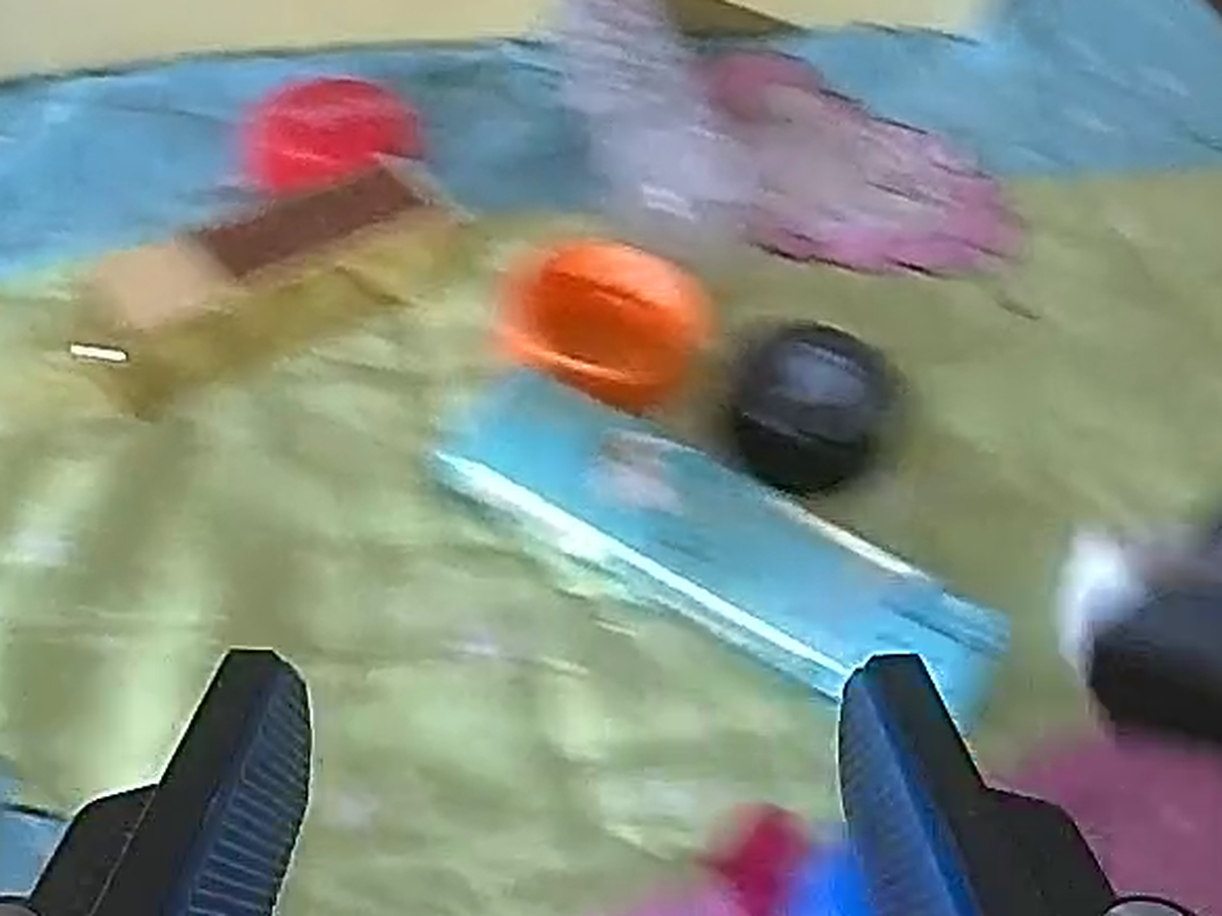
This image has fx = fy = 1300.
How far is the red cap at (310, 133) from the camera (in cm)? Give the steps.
Actual size ≈ 3.2 cm
Edge pixels: (244, 151), (408, 107)
Size in pixels = √((408 - 244)² + (151 - 107)²) = 170 px
Distance from the camera = focal length · actual size / size in pixels = 1300 · 3.2 / 170 = 24.5 cm
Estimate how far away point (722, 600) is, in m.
0.172
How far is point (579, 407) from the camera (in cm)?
19.2
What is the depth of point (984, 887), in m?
0.083
